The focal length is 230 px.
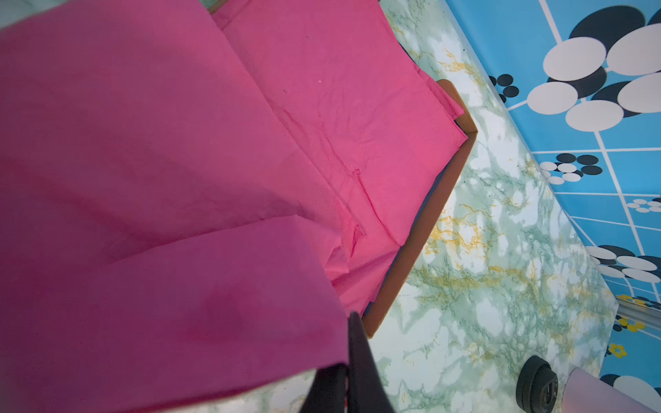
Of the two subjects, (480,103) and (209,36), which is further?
(480,103)

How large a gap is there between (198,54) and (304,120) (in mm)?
68

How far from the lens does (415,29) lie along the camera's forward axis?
10.06 inches

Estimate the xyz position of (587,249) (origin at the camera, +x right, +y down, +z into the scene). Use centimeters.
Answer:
(59.3, 13.6, 56.5)

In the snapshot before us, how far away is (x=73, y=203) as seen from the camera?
0.10 metres

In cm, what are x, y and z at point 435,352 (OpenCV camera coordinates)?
(11.8, 19.9, 30.4)

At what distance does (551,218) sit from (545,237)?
36 millimetres

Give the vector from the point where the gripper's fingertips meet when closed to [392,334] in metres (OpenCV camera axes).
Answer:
(0.057, 0.105, 0.175)

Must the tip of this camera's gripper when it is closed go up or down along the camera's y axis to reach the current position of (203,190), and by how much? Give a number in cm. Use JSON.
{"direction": "up", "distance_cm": 5.1}

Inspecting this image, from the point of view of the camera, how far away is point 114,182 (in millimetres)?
111

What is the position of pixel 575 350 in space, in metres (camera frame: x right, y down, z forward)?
(0.505, 0.331, 0.510)

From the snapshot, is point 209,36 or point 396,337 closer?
point 209,36

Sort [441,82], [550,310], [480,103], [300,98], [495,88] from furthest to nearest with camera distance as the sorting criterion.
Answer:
[550,310]
[495,88]
[480,103]
[441,82]
[300,98]

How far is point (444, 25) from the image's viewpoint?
27.5 cm

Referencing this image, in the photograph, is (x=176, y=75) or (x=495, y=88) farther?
(x=495, y=88)

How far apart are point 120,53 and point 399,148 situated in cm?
18.2

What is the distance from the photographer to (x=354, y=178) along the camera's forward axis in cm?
18.5

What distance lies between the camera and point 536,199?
39.7cm

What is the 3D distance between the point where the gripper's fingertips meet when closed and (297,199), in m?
0.09

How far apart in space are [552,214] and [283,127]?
51.1 cm

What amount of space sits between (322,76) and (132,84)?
0.11 meters

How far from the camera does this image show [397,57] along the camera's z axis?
0.636 feet

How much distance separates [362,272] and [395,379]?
174mm

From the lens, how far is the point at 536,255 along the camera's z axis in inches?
16.07

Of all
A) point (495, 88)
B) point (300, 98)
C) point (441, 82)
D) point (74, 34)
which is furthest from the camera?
point (495, 88)

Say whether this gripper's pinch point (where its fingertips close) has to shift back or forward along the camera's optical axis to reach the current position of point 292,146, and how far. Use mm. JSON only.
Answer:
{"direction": "forward", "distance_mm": 60}

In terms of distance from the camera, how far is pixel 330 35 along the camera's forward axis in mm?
166
